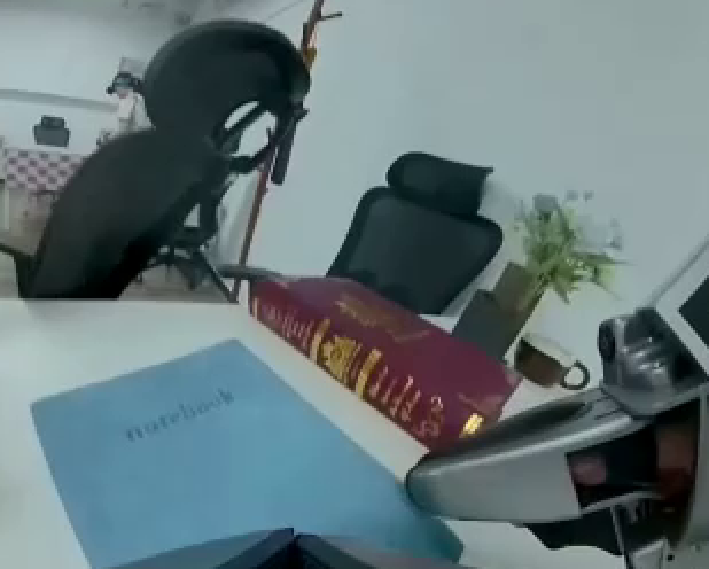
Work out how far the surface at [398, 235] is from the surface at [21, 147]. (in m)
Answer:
approximately 3.207m
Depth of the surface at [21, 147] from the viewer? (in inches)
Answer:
approximately 82.3in
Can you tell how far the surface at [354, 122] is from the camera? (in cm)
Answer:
approximately 154.6cm
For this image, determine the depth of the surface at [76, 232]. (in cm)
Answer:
approximately 23.2cm
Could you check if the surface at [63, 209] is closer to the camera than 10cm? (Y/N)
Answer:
N
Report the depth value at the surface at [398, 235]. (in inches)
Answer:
approximately 43.5in
